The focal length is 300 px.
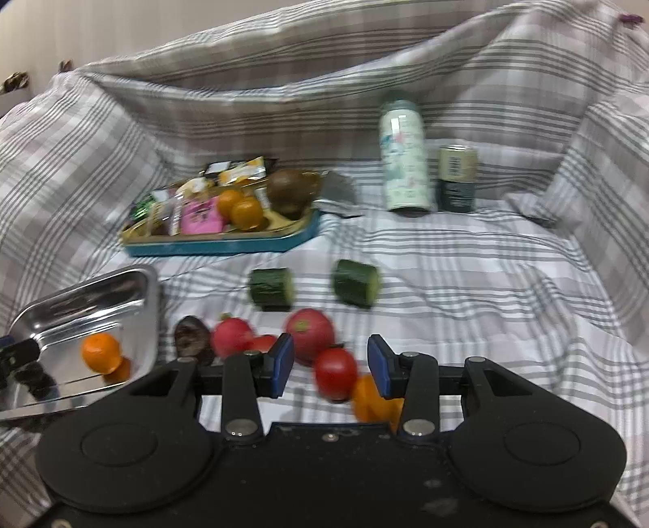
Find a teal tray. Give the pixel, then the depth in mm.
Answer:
(219, 244), 340 mm

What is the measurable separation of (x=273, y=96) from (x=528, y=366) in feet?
1.51

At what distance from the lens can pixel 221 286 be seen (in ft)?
1.00

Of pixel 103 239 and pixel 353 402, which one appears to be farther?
pixel 103 239

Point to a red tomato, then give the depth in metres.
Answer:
[337, 374], 0.190 metres

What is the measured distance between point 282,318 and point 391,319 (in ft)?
0.31

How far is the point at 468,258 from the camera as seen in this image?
31.2 centimetres

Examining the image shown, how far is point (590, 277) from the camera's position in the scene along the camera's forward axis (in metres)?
0.26

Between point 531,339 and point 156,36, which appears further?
point 156,36

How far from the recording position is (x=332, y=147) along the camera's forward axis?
0.48m

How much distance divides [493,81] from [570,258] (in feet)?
0.85

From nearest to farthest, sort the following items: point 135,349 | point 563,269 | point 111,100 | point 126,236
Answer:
point 135,349
point 563,269
point 126,236
point 111,100

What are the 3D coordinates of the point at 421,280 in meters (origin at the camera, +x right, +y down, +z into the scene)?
(0.088, 0.015, 0.292)

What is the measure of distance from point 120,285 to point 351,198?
322mm

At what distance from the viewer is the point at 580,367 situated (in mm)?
156

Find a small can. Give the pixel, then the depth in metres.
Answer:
(456,179), 0.377 metres

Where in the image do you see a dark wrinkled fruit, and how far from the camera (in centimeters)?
(191, 337), 22.1 centimeters

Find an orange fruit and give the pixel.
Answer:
[367,400]

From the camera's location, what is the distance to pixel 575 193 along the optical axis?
298 mm

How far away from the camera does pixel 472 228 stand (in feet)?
1.16

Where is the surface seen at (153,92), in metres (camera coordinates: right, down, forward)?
(-0.314, -0.302, 0.398)

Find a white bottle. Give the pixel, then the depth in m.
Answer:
[404, 159], 0.380 m

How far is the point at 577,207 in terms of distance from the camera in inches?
11.77
